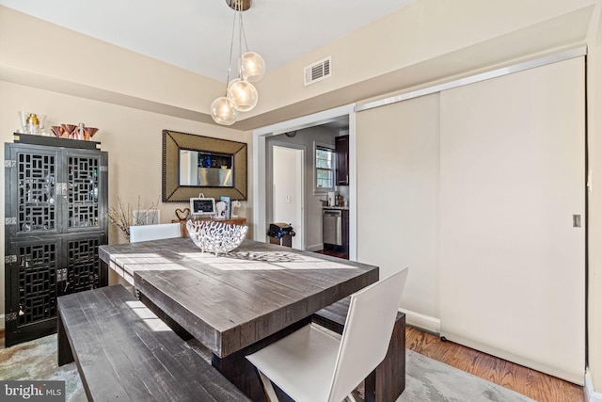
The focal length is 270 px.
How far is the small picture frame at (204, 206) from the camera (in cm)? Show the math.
Endpoints: (190, 206), (215, 206)
Physical size ≈ 34.0 cm
Apparent size = 215 - 190 = 25 px
Distance = focal length · physical size / apparent size = 270 · 34.0 / 25 = 367.2 cm
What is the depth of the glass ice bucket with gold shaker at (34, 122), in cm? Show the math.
Endpoints: (19, 118), (45, 118)
Physical size ≈ 22.8 cm
Apparent size = 45 - 19 = 26 px
Distance = focal length · physical size / apparent size = 270 · 22.8 / 26 = 236.8 cm
